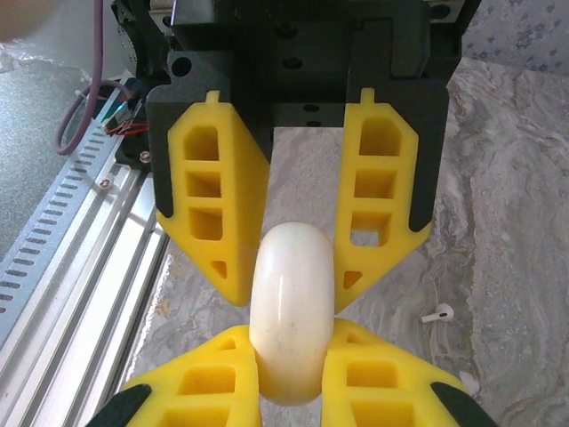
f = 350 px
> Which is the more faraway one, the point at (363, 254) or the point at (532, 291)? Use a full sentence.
Between the point at (363, 254) and the point at (532, 291), the object deeper in the scene is the point at (532, 291).
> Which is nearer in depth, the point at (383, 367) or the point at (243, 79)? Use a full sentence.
Looking at the point at (383, 367) and the point at (243, 79), what sits nearer the lens is the point at (383, 367).
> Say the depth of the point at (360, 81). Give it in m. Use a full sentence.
The point at (360, 81) is at a depth of 0.089 m.
